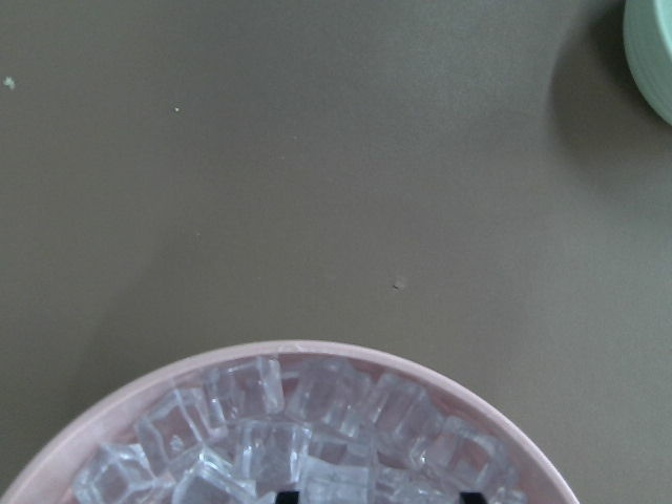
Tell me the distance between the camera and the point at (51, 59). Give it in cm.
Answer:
24.5
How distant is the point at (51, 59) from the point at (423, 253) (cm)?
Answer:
21.3
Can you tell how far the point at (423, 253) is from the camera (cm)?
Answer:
24.8
